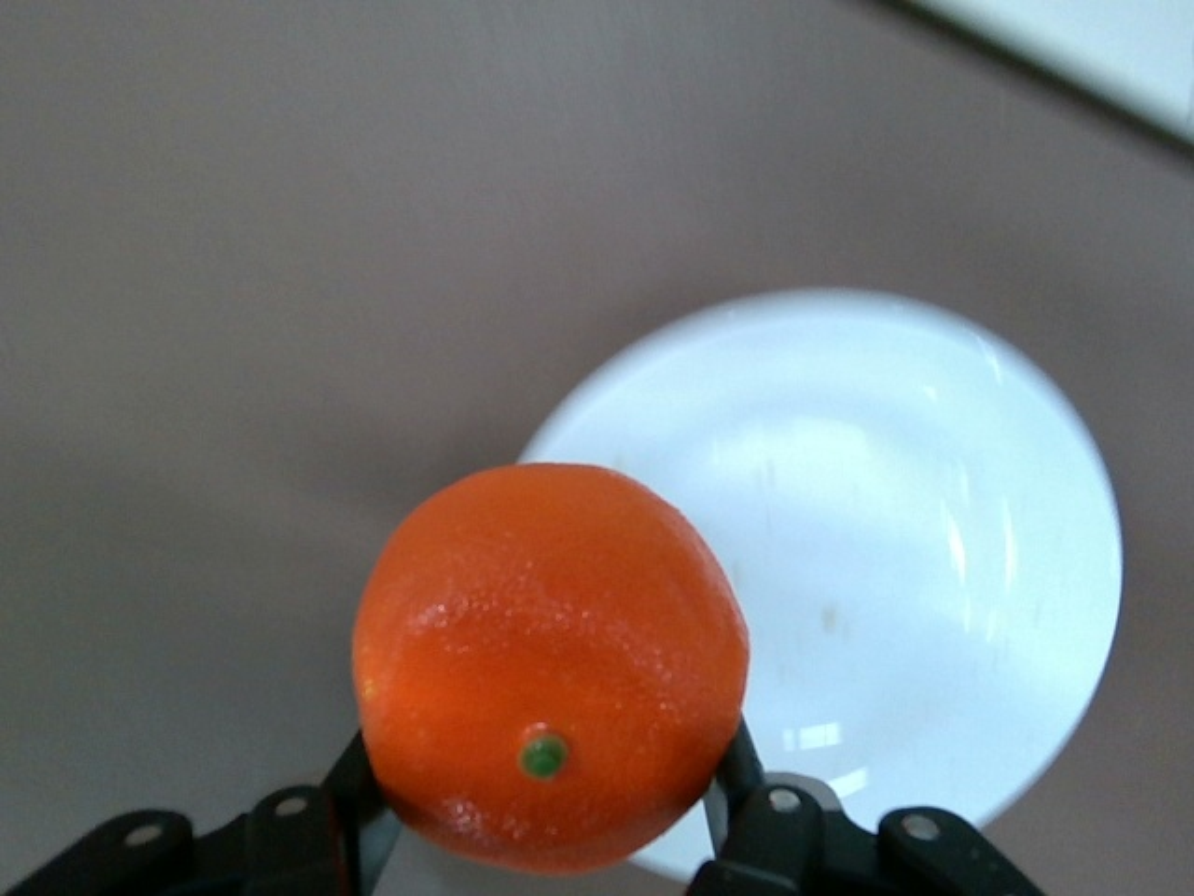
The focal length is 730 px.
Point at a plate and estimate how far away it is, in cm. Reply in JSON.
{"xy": [892, 486], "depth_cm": 27.0}
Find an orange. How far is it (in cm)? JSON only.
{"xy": [549, 635], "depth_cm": 11.1}
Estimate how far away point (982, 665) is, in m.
0.278
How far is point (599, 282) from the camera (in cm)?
25.2
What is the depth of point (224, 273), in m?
0.247
